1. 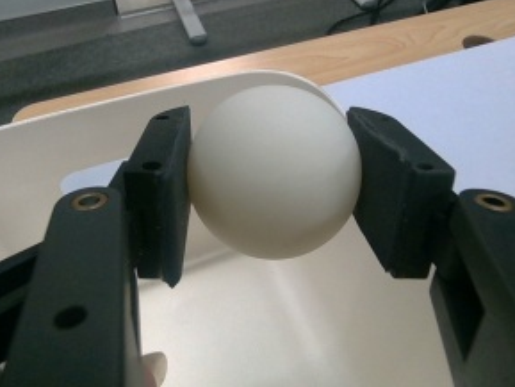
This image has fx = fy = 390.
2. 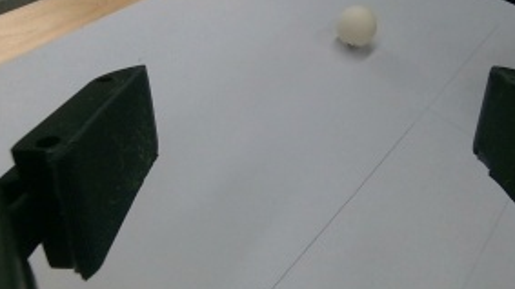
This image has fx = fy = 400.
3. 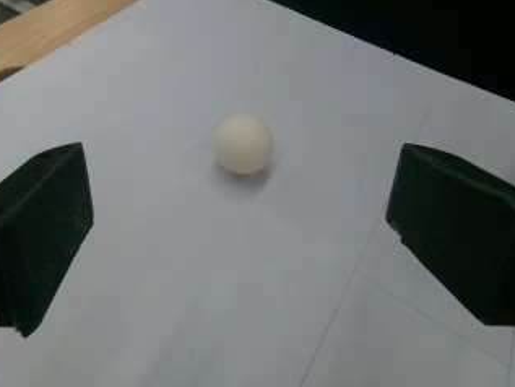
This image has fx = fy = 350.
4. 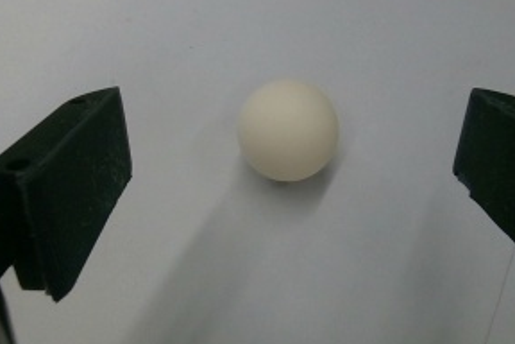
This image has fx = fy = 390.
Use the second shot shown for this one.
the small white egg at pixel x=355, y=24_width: 3.7cm
